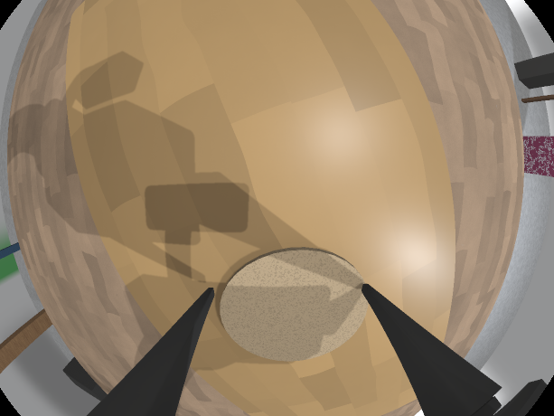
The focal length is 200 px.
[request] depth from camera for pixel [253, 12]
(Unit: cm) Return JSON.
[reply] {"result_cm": 8.0}
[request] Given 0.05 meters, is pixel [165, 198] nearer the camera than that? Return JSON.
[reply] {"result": false}
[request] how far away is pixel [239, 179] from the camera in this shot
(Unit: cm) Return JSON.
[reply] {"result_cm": 10.0}
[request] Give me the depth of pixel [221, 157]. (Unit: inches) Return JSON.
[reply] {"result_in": 3.9}
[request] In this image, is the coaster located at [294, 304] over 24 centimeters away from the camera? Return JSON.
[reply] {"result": false}
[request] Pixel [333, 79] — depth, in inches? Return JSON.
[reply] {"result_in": 3.5}
